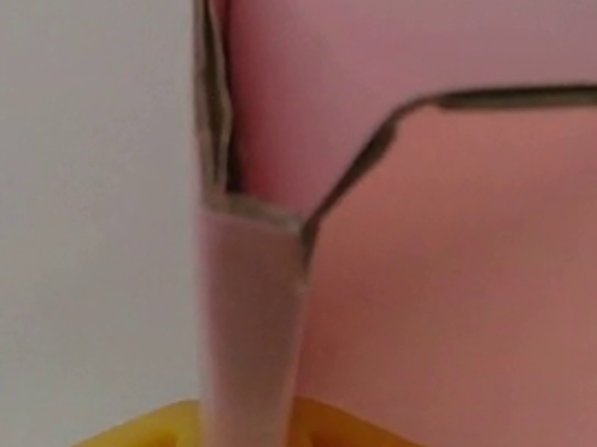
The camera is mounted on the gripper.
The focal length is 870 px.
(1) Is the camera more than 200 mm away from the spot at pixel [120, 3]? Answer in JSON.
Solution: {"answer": true}
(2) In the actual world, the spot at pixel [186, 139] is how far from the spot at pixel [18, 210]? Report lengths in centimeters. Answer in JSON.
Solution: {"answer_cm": 6.2}
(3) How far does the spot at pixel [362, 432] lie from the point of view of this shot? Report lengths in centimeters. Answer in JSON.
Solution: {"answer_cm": 8.6}
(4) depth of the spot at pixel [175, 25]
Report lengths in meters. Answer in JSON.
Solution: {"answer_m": 0.278}
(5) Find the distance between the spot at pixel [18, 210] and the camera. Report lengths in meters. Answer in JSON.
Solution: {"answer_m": 0.283}
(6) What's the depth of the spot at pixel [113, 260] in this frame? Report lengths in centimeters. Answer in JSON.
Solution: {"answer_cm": 27.6}
